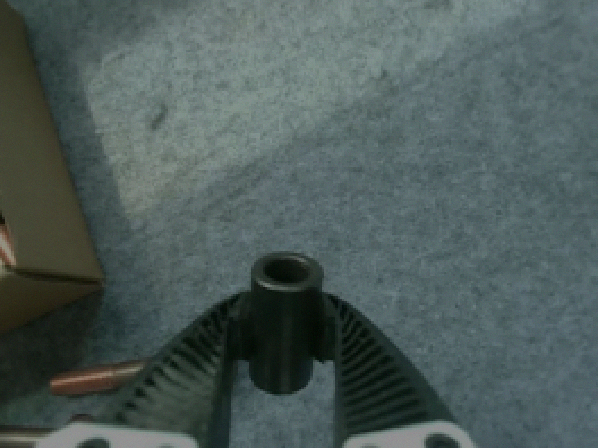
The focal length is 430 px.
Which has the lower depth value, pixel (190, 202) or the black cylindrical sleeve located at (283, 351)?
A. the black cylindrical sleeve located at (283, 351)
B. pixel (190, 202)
A

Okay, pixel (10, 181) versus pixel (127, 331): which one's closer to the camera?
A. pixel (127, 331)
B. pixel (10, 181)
B

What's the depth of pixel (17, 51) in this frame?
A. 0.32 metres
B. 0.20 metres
B

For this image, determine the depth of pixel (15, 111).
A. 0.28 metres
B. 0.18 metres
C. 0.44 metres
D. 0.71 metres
B

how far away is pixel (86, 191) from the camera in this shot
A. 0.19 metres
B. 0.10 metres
A

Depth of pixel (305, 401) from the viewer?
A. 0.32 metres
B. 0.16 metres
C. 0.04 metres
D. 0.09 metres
B

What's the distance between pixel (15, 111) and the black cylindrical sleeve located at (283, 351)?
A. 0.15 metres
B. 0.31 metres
A

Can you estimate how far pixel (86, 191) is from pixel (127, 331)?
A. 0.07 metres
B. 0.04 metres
A

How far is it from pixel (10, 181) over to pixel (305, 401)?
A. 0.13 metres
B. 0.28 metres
A

